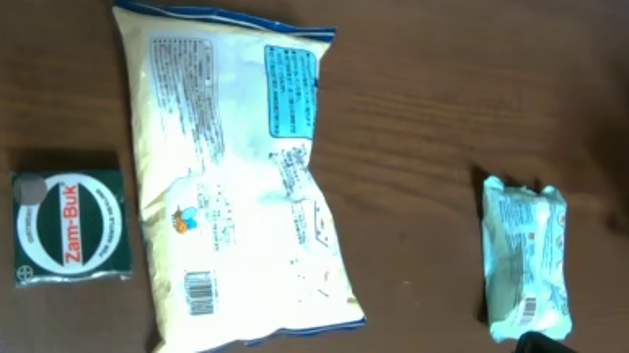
- Camera distance of the surface at column 108, row 306?
a) 213 mm b) 304 mm
- b
- Camera distance of the surface at column 417, row 147?
a) 217 mm b) 110 mm c) 428 mm d) 56 mm
- c
- Camera distance of the surface at column 268, row 205?
a) 304 mm b) 548 mm c) 94 mm d) 169 mm
- a
- Camera distance of the surface at column 359, row 5?
a) 272 mm b) 425 mm
- b
